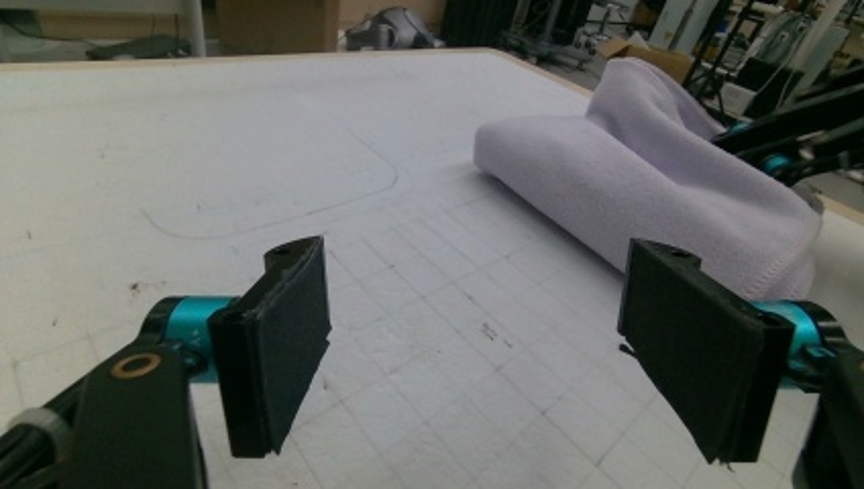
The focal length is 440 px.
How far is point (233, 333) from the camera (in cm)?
6.6
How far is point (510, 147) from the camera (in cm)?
27.4
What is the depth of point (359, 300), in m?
0.19
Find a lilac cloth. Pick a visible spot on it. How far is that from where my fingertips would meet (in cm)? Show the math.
Where the fingertips would meet: pixel (470, 273), depth ≈ 11.4 cm
Lilac cloth: pixel (622, 172), depth ≈ 24.4 cm
Forward = object depth - fingertip depth = 24.4 - 11.4 = 13.0 cm
Right of the fingertips ≈ 9.6 cm
Down from the fingertips ≈ -4.7 cm
Straight-line distance = √(forward² + right² + down²) = √(13.0² + 9.6² + (-4.7)²) = 16.8 cm
